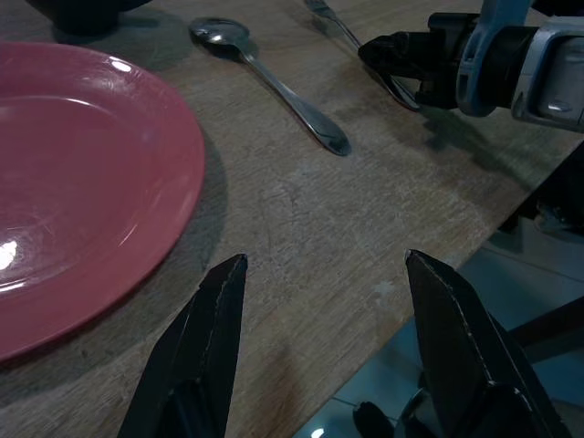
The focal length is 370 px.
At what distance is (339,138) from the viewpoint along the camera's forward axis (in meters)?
0.266

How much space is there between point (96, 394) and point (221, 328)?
10.8 cm

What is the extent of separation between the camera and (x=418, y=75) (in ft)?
0.914

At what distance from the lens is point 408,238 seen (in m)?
0.227

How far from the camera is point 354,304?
7.73 inches

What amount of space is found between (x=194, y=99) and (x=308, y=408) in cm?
21.5

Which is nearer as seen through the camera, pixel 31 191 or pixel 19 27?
pixel 31 191

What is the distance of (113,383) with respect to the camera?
0.155 meters

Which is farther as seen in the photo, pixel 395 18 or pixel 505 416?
pixel 395 18

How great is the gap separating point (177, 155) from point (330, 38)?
212 millimetres

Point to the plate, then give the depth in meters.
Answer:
[82,183], 0.208 meters

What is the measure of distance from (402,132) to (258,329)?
0.619ft

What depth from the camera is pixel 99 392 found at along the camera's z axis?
0.152 meters

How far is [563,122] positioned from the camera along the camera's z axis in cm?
21.6

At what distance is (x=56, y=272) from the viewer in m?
0.174

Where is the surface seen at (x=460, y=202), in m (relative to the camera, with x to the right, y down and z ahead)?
(0.112, -0.009, 0.253)

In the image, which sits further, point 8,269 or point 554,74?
point 554,74

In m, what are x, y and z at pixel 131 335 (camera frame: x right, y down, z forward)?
(-0.075, 0.055, 0.168)
